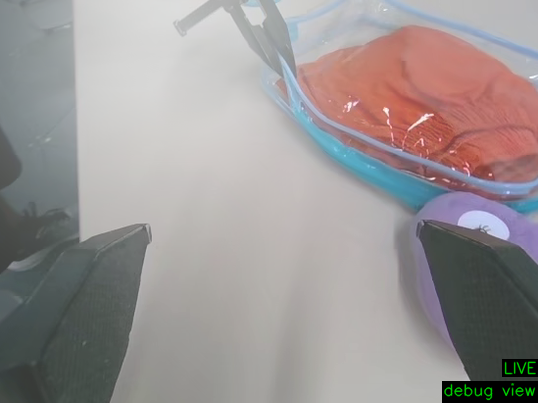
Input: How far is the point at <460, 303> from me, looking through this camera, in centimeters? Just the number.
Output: 8.1
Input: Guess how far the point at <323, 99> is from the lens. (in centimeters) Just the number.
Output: 29.8
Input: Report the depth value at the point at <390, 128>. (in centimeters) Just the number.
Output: 27.2
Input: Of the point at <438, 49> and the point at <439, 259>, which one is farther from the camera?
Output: point at <438, 49>
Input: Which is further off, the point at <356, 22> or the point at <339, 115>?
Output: point at <356, 22>
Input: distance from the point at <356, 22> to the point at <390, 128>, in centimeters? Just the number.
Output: 18.1
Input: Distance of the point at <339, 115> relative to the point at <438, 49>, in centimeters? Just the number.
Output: 10.4
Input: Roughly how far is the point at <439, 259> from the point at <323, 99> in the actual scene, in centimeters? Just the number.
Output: 22.6
